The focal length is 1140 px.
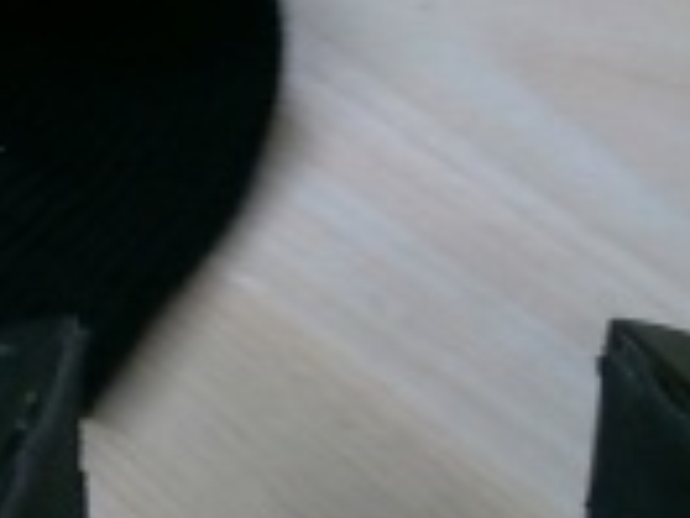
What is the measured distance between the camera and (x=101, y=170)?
0.172 metres

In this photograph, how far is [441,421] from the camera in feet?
0.506

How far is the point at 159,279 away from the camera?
0.539ft

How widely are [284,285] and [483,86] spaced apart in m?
0.042

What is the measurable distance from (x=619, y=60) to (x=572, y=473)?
6.2 cm

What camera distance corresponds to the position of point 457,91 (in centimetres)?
17.3

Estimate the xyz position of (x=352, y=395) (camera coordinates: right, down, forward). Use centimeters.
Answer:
(0.1, 1.9, 15.6)

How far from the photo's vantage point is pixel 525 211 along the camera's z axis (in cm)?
16.5

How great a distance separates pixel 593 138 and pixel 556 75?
0.037 feet

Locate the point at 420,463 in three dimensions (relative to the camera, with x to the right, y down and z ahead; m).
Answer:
(0.010, 0.027, 0.152)

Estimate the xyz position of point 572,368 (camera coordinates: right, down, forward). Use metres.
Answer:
(0.030, 0.015, 0.156)

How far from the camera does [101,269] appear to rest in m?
0.166

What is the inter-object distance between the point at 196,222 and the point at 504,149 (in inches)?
1.81

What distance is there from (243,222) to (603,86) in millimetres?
56

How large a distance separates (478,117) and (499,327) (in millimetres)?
33

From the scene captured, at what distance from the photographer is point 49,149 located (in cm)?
17.4

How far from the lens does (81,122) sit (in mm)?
175

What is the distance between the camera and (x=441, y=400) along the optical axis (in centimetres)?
15.5
